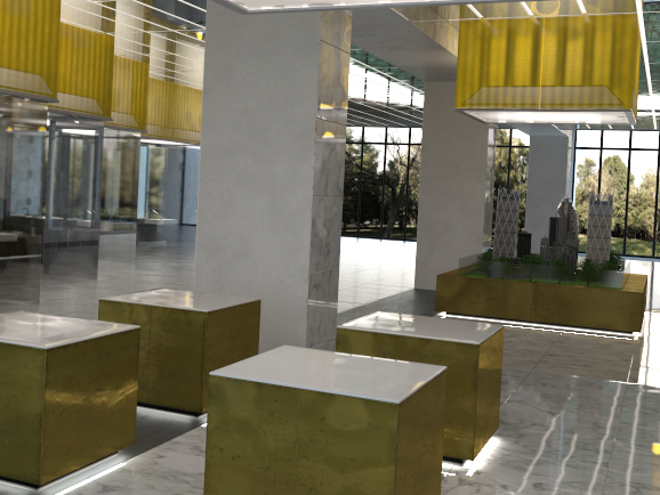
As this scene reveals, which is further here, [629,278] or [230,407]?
[629,278]

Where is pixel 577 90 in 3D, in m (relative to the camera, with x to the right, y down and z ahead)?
(4.45, -2.94, 19.55)

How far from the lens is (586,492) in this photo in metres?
9.04

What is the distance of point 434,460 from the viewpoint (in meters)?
7.55

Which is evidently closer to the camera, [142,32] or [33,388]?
[33,388]

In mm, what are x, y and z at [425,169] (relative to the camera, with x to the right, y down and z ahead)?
(2355, -2038, 26379)

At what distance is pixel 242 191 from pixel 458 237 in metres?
13.8

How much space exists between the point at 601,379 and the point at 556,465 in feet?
17.4

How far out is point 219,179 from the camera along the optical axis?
1318cm

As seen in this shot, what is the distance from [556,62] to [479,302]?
4854 mm

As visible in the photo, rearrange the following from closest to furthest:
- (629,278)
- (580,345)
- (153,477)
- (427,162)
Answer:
1. (153,477)
2. (580,345)
3. (629,278)
4. (427,162)

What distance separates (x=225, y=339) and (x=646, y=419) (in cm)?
506

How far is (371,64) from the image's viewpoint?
27.1 m

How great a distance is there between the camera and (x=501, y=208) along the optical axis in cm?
2268

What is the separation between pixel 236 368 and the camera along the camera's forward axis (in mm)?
6928

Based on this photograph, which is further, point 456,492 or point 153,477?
point 456,492

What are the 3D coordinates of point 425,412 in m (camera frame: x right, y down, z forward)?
(0.61, 1.13, 7.14)

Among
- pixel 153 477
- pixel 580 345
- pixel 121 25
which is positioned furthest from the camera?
pixel 121 25

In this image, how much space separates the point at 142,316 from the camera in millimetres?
10184

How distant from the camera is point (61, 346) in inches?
288

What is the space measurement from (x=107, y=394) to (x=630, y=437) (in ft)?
19.4

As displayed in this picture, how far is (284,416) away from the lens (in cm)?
657

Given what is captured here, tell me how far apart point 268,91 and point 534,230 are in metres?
36.3
